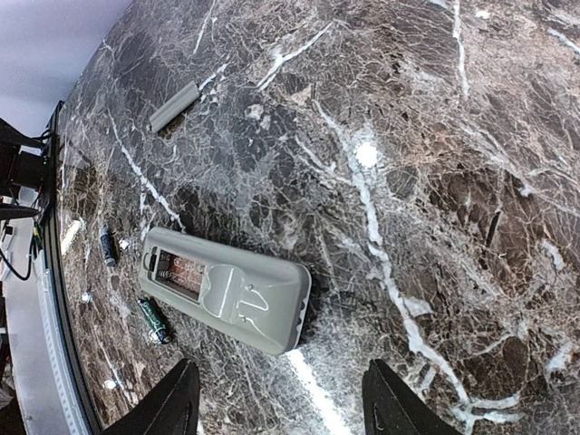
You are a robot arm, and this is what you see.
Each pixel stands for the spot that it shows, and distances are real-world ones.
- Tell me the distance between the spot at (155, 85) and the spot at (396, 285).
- 29.6 cm
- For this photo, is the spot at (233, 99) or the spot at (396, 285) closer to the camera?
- The spot at (396, 285)
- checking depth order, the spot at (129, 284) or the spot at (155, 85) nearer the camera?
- The spot at (129, 284)
